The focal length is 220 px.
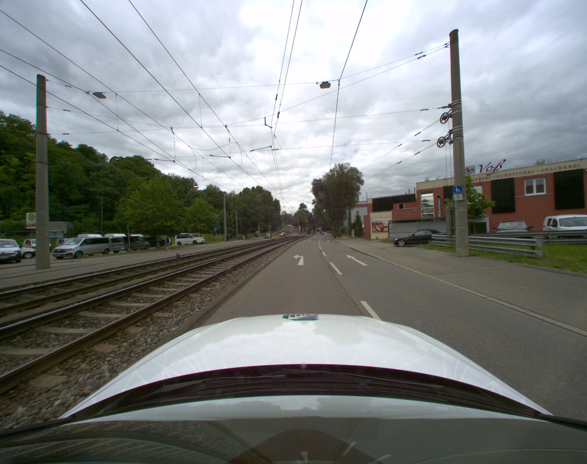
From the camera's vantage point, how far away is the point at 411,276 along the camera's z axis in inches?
289

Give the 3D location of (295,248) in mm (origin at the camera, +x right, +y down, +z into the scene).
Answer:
(-170, 1625, 20192)

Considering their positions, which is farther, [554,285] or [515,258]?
[515,258]

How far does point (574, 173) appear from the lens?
19644 mm

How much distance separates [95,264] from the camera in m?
14.8

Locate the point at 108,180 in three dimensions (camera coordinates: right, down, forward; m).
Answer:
(-61.33, -15.95, 71.36)

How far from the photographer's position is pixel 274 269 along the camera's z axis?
8.83 metres

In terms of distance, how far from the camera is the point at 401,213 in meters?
28.3

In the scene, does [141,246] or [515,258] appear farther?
[141,246]

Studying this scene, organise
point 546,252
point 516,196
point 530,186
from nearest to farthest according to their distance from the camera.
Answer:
point 546,252 → point 516,196 → point 530,186

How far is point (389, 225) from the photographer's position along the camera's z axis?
26.5 m

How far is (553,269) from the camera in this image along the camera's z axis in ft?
23.0

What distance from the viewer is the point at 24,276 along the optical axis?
34.6ft

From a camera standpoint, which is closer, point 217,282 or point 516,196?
point 217,282

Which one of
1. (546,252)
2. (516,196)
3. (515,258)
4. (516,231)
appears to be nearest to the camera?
(515,258)

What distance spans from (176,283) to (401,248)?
1500 centimetres

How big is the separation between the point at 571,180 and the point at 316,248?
23.8 m

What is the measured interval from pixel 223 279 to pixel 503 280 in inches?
330

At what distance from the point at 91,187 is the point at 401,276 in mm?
91538

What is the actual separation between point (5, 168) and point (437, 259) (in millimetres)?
88729

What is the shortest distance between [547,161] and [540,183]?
3.58 metres

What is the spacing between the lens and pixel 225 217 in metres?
50.1

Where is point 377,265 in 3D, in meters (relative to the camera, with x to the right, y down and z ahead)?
(3.55, 1.52, 9.80)
